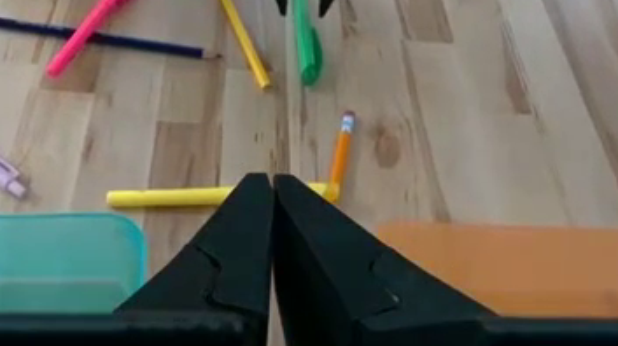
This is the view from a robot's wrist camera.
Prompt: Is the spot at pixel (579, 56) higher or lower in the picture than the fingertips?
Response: higher

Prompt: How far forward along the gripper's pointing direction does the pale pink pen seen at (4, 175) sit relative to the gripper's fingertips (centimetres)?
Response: 20.8

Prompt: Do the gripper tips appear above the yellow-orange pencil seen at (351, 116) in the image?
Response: no

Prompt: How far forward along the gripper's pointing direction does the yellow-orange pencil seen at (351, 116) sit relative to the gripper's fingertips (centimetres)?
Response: 26.5

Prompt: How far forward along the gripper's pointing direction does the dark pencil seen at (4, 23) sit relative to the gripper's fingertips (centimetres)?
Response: 31.1

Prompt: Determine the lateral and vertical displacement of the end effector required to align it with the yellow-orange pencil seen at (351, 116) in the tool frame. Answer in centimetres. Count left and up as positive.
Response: (-7.3, -8.4)

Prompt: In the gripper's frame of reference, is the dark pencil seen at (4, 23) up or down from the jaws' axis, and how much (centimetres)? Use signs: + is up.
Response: -3.0

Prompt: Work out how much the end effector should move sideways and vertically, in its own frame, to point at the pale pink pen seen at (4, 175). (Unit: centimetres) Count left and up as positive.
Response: (14.5, -10.1)

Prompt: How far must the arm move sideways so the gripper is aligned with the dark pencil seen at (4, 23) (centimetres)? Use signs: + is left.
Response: 17.5

